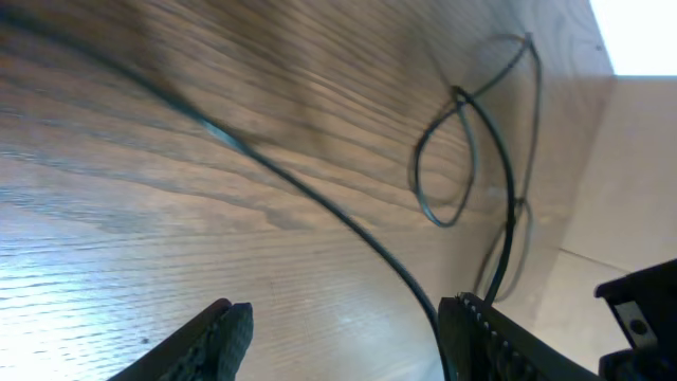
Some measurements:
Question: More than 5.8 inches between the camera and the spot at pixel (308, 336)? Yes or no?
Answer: Yes

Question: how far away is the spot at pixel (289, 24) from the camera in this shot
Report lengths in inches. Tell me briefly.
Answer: Depth: 6.9 inches.

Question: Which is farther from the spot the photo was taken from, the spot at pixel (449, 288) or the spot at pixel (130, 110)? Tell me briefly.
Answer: The spot at pixel (449, 288), I'd say.

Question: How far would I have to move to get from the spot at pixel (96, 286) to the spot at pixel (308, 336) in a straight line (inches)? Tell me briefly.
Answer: I get 5.8 inches.

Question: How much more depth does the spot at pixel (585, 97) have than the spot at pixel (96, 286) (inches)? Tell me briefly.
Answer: By about 19.4 inches.

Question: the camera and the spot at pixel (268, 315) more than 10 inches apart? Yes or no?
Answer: No

